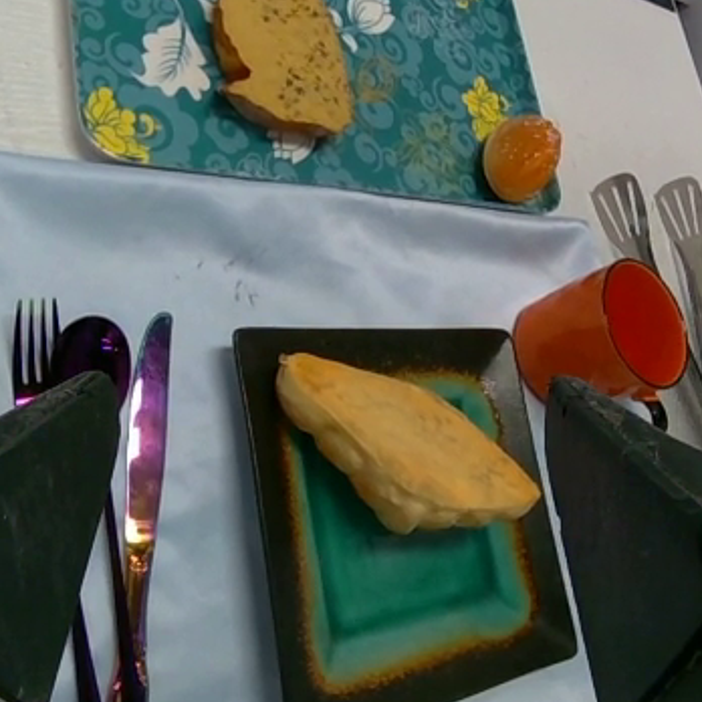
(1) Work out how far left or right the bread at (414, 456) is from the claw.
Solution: right by 3.4cm
